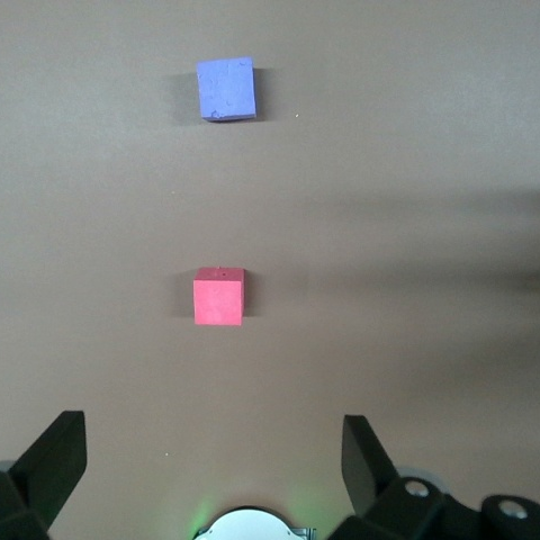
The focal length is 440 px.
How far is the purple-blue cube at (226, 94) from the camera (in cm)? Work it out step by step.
Actual size ≈ 6.2 cm
Edges: (224, 60), (229, 119)
Apparent size = √((229 − 224)² + (119 − 60)²) = 59 px
Distance = focal length × actual size / apparent size = 440 × 6.2 / 59 = 46.2 cm
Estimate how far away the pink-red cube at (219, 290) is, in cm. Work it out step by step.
Actual size ≈ 7.4 cm
Edges: (219, 268), (219, 324)
Apparent size = 324 − 268 = 56 px
Distance = focal length × actual size / apparent size = 440 × 7.4 / 56 = 58.1 cm
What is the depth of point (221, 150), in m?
0.552
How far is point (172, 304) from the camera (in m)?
0.611
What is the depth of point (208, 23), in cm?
51.3
